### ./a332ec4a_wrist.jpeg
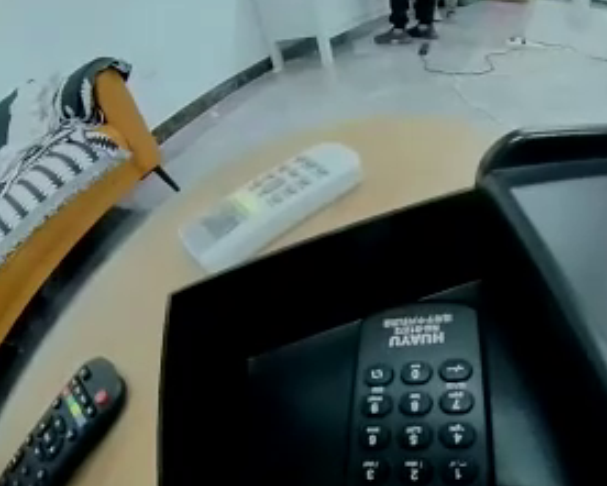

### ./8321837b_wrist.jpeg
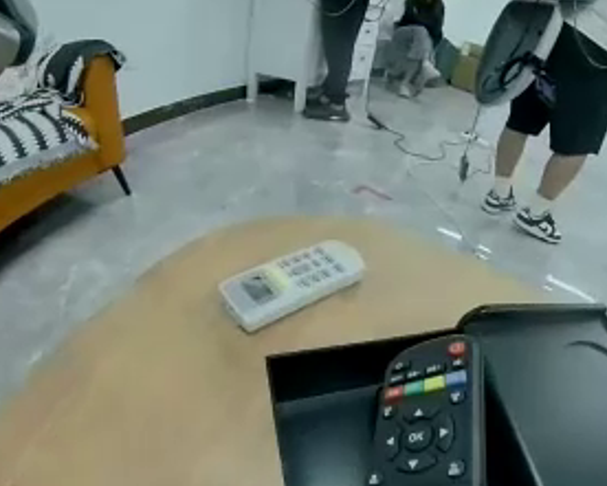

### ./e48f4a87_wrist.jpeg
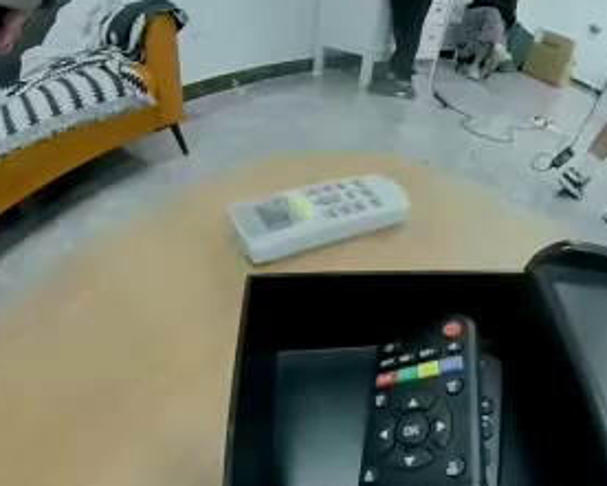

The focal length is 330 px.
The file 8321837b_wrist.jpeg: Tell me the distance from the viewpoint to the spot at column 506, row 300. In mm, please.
308
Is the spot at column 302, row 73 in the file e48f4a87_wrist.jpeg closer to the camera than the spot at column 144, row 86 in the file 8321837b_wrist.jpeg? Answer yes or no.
No
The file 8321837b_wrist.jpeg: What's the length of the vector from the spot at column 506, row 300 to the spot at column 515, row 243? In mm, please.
1159
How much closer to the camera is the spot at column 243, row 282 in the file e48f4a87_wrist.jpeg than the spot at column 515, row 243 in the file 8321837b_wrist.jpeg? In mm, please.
1027
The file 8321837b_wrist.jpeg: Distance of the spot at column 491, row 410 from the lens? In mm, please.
147
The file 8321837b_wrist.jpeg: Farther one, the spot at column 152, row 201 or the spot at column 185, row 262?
spot at column 152, row 201
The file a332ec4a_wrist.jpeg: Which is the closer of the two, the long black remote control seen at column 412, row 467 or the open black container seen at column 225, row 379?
long black remote control
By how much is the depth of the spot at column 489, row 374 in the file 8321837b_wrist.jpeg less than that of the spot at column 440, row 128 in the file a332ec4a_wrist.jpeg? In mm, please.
126
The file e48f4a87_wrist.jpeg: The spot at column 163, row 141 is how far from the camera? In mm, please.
1547
